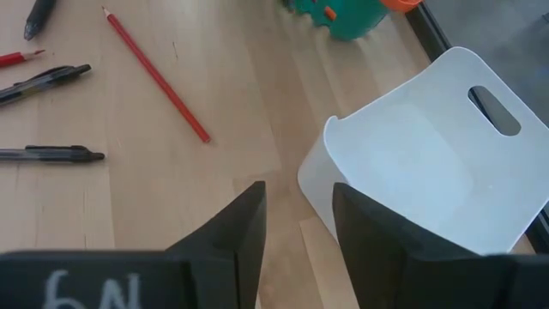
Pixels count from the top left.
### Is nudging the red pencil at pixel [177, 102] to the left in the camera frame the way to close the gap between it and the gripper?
no

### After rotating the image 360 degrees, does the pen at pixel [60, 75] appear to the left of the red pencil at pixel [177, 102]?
yes

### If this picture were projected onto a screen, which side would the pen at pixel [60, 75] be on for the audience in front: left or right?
left

